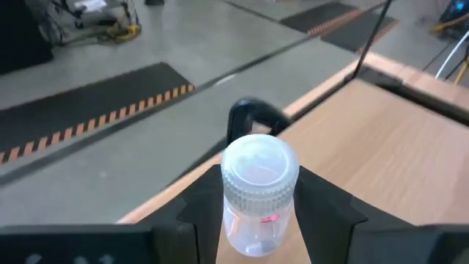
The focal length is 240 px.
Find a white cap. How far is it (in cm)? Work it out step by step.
Location: (259, 162)
Edges: (260, 134), (260, 215)
Apparent size = 215 - 134 = 81 px
Physical size ~ 3.8 cm
Distance from the camera = focal length * physical size / apparent size = 240 * 3.8 / 81 = 11.3 cm
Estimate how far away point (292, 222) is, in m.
0.150
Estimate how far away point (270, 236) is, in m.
0.115
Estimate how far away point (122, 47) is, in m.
2.123
